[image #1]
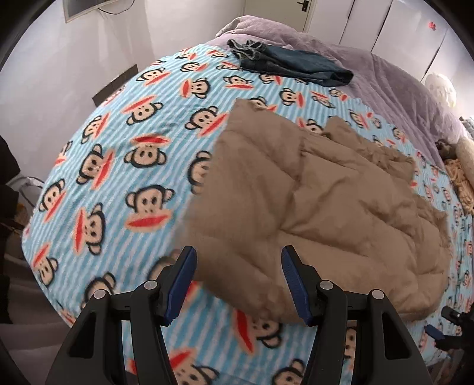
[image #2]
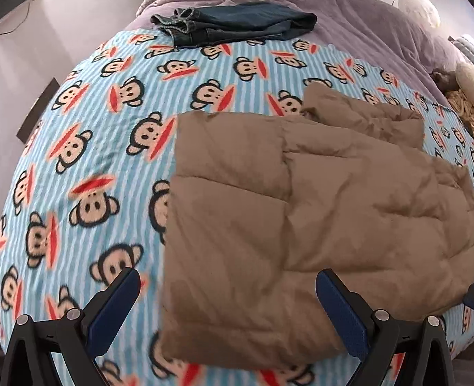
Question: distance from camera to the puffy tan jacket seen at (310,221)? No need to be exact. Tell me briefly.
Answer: About 182 millimeters from the camera.

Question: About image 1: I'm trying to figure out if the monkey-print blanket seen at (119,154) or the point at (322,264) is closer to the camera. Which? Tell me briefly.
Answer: The point at (322,264), it seems.

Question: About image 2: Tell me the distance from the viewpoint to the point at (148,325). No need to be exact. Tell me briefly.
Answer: Estimated at 184 millimeters.

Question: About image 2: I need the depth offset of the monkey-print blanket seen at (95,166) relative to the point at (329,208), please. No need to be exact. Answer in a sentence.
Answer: The monkey-print blanket seen at (95,166) is 76 millimeters farther back.

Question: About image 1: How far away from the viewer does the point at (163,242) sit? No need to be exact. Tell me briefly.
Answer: About 227 millimeters from the camera.

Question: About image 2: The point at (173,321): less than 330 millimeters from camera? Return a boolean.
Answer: true

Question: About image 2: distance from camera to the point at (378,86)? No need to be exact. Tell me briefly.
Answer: Around 425 millimeters.

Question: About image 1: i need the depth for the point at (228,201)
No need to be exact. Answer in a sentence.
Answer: It's about 183 millimeters away.

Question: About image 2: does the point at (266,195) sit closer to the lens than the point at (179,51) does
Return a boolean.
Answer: true

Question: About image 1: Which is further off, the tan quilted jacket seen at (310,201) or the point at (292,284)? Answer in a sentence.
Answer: The tan quilted jacket seen at (310,201) is the farther one.

